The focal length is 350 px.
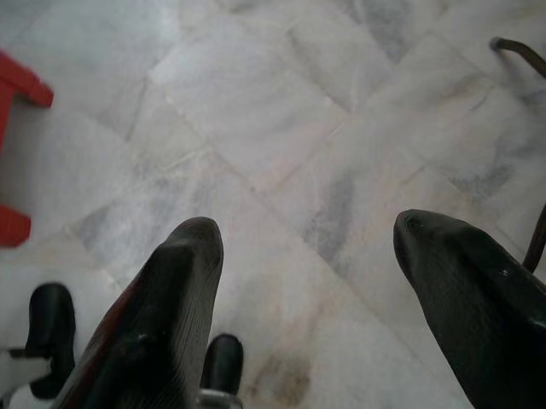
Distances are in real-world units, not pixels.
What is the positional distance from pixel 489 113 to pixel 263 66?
0.564 metres

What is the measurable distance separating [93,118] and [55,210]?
0.659 feet

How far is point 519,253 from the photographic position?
75.5cm

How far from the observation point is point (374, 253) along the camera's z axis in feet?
2.310

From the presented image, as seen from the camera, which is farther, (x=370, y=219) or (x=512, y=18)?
(x=512, y=18)

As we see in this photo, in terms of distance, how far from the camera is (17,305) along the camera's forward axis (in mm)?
625

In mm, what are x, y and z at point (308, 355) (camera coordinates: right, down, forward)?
(66, 289, 647)

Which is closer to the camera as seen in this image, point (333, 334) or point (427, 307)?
point (427, 307)

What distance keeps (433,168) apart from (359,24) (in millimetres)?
397

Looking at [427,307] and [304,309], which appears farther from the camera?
[304,309]

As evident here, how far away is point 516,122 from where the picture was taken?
85.0 centimetres

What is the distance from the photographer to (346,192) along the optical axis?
28.72 inches

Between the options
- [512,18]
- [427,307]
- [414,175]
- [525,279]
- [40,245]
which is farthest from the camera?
[512,18]

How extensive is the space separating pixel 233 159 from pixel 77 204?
0.317m

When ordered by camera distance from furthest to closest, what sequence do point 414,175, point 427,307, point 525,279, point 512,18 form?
1. point 512,18
2. point 414,175
3. point 427,307
4. point 525,279

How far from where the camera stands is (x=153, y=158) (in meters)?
0.707

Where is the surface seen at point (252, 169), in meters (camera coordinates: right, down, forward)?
(-0.044, -0.065, 0.721)

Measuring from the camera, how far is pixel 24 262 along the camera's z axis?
640mm

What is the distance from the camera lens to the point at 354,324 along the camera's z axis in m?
0.669

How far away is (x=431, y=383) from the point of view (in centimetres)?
66.1

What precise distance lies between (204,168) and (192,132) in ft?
0.275

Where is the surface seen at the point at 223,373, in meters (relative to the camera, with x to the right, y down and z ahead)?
(-0.087, 0.297, 0.595)

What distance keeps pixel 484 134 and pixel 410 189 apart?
0.263 metres
